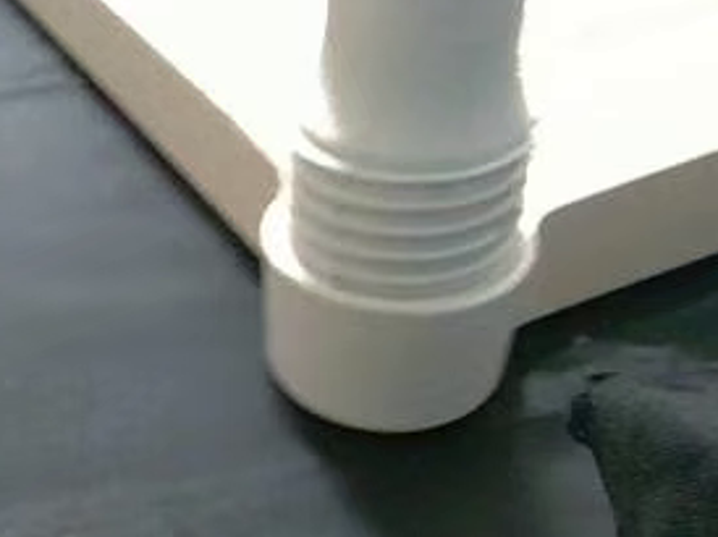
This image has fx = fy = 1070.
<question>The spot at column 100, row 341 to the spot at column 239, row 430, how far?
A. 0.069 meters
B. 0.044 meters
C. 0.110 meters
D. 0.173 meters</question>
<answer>B. 0.044 meters</answer>
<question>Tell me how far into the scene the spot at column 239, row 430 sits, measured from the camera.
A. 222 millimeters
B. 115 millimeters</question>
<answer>A. 222 millimeters</answer>
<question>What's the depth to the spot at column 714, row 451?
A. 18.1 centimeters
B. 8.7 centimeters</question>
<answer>B. 8.7 centimeters</answer>
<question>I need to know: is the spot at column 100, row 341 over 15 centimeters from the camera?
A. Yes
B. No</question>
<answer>A. Yes</answer>
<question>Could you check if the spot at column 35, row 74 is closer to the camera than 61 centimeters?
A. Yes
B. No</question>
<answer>A. Yes</answer>
